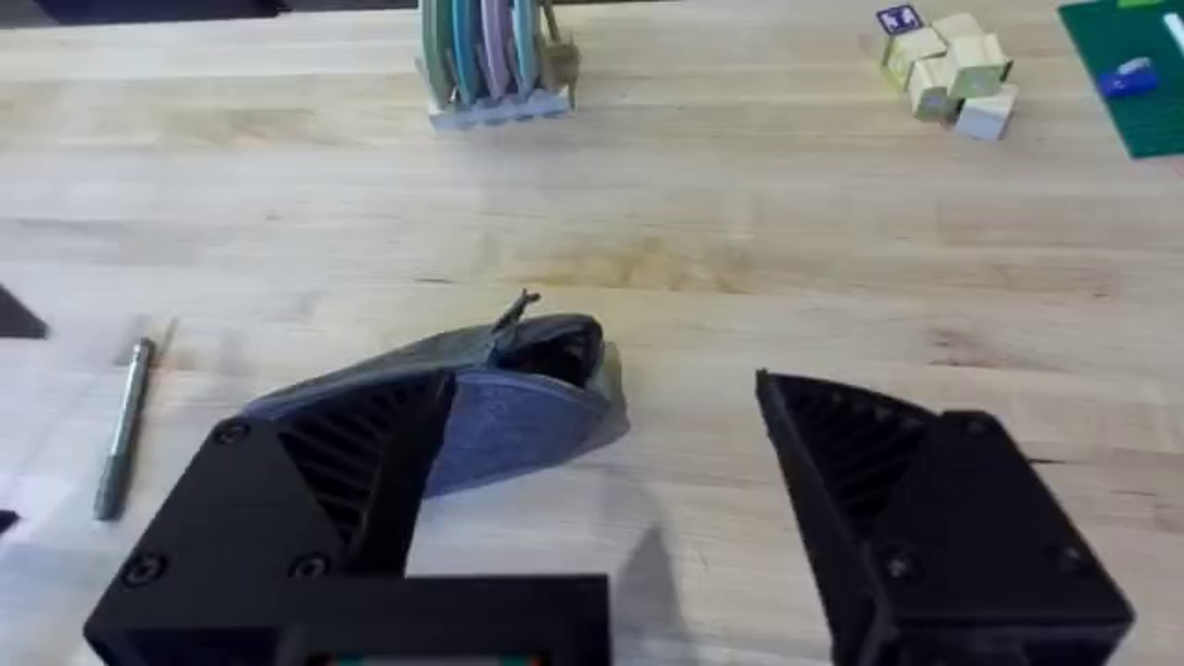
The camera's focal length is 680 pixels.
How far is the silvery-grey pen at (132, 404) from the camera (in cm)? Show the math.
True size ~ 14.0 cm
Edge pixels: (104, 520), (149, 341)
Size in pixels = sqrt((149 - 104)**2 + (520 - 341)**2) = 185 px
Distance = focal length * true size / size in pixels = 680 * 14.0 / 185 = 51.5 cm
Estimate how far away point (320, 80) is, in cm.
66.2
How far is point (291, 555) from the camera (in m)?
0.109
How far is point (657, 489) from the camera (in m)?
0.421
